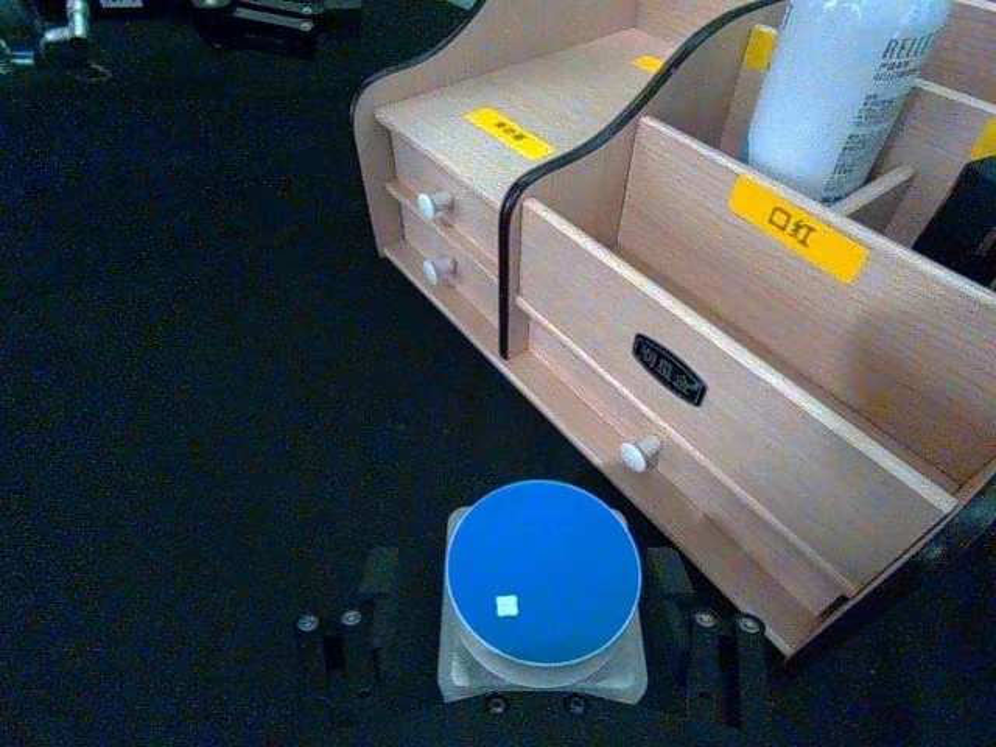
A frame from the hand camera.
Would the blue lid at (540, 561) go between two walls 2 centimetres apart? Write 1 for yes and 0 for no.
0

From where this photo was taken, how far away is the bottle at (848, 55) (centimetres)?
Approx. 17.9 centimetres.

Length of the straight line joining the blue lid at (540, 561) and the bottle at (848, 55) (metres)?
Approx. 0.173 metres.

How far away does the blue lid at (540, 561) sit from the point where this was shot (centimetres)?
Approx. 16.9 centimetres.

